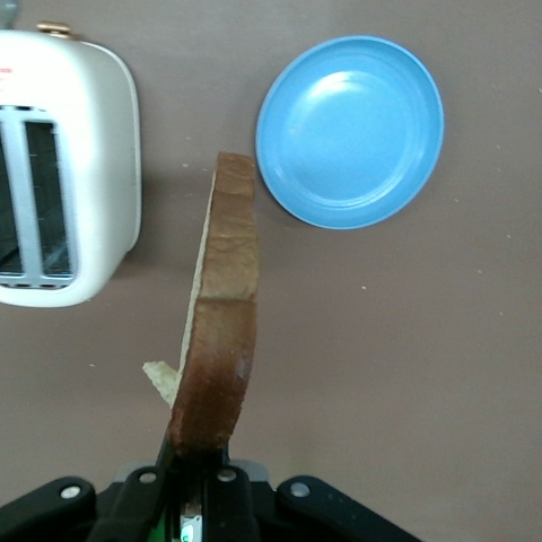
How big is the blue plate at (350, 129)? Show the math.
Real size ≈ 19.7 cm
Edge pixels: (350, 37), (350, 228)
Apparent size = 228 − 37 = 191 px
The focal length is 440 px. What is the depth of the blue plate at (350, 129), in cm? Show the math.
Distance = focal length × real size ÷ apparent size = 440 × 19.7 ÷ 191 = 45.4 cm
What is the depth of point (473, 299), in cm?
56.5
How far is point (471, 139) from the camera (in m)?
0.486
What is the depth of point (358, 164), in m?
0.488
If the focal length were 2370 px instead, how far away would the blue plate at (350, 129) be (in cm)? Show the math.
Distance = focal length × real size ÷ apparent size = 2370 × 19.7 ÷ 191 = 244.4 cm
